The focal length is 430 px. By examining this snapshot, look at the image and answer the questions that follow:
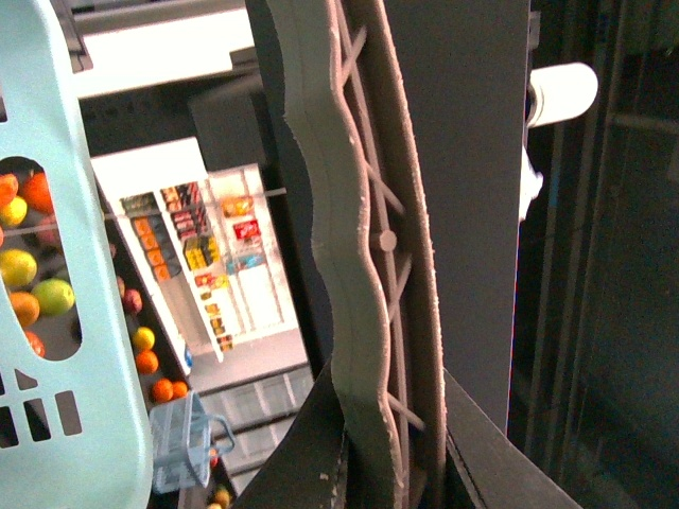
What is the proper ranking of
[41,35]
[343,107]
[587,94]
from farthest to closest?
[587,94], [41,35], [343,107]

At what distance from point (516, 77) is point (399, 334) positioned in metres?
0.147

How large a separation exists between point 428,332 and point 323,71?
1.73 inches

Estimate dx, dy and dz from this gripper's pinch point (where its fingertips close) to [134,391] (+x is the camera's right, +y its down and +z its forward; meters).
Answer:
(-0.116, 0.048, 0.118)

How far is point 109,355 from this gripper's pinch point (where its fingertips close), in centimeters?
17.2

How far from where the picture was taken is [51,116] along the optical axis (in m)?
0.196

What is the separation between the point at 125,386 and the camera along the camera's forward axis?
21.6 cm

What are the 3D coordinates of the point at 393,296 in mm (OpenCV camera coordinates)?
(9, 6, 67)

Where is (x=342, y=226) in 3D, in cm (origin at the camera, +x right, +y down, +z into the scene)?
(0.1, -0.5, 6.6)

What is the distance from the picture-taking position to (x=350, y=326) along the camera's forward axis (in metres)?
0.067

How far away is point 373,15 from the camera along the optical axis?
0.213 feet

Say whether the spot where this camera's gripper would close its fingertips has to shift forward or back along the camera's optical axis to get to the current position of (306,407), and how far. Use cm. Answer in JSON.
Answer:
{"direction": "back", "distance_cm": 2.9}

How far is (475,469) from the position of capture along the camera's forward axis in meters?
0.061

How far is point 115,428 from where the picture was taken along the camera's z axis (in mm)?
217

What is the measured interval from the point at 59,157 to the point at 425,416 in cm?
20.6

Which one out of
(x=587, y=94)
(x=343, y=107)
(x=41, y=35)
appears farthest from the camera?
(x=587, y=94)

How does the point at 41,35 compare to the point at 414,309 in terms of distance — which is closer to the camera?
the point at 414,309

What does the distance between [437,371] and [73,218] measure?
0.197m

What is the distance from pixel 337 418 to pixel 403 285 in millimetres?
25

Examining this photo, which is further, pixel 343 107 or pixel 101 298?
pixel 101 298

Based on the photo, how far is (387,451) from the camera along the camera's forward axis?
0.066 metres

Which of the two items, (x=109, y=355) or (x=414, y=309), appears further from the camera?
(x=109, y=355)

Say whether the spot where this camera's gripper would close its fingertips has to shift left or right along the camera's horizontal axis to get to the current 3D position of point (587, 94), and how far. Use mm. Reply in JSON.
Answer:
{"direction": "right", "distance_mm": 379}

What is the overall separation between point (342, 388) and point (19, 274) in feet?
3.264

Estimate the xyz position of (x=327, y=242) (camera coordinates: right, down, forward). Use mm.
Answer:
(-2, -3, 68)

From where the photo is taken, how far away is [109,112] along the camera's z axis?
51.8 centimetres

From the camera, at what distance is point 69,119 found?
0.197 meters
